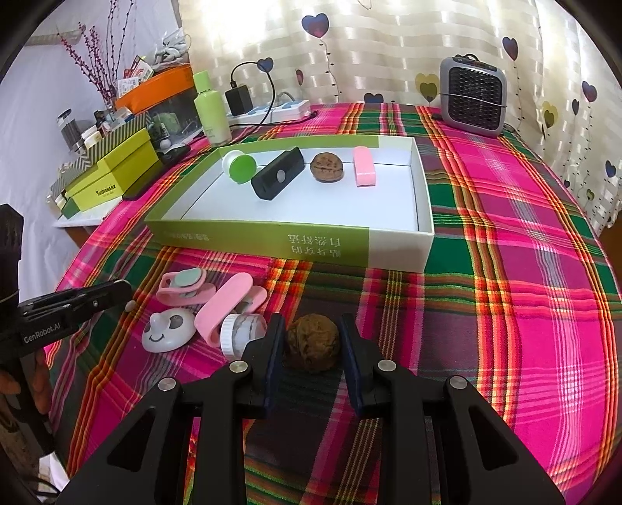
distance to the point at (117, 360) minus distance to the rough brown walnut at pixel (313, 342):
1.2 inches.
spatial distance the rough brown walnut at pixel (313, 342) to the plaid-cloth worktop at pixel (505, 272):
5.6 inches.
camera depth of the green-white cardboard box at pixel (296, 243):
6.0 inches.
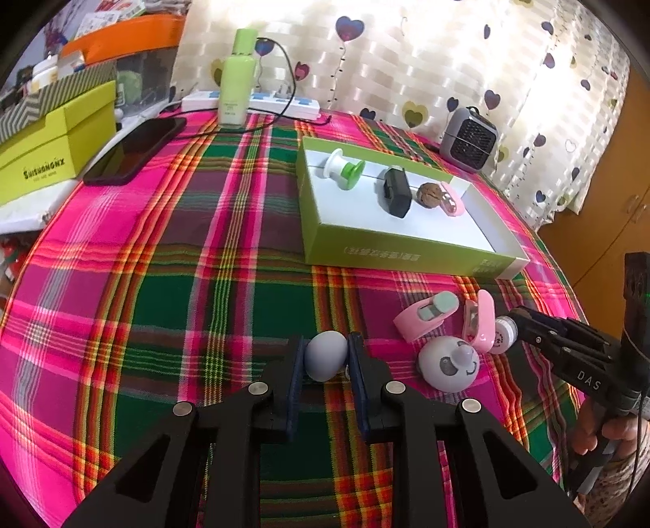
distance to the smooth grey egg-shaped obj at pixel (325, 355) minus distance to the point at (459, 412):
1.7 inches.
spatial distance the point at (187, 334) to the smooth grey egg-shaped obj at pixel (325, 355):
3.0 inches.
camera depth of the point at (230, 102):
10.2 inches.
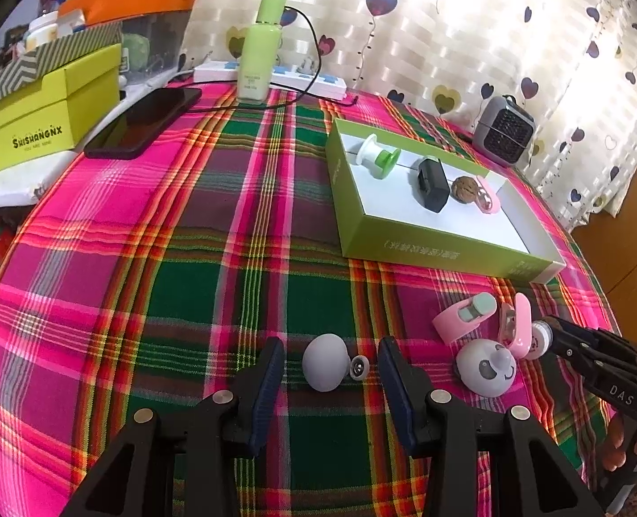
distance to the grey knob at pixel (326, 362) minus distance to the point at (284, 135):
-6.1 inches.
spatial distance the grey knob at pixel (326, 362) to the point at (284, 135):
9.1 inches.
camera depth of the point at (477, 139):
16.9 inches.
